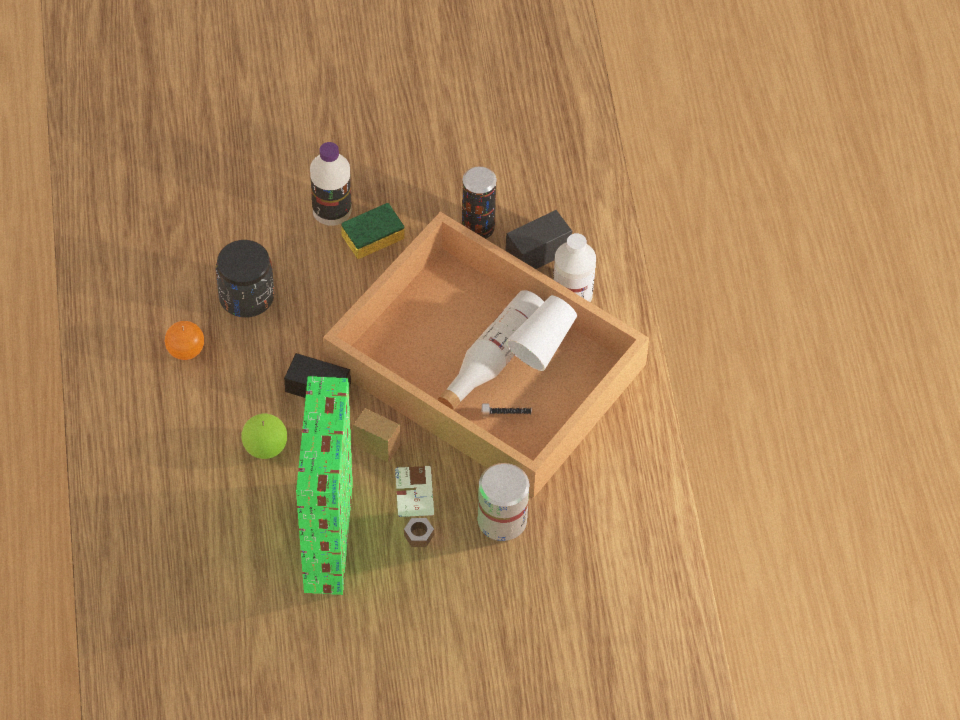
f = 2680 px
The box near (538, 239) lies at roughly 423 centimeters from the camera.
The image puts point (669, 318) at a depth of 530 centimeters.
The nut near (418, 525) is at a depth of 400 centimeters.
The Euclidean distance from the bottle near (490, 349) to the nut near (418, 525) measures 31 centimeters.
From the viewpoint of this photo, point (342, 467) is 378 centimeters away.
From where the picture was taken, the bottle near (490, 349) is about 411 centimeters away.
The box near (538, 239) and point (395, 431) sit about 42 centimeters from each other.
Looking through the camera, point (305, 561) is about 386 centimeters away.
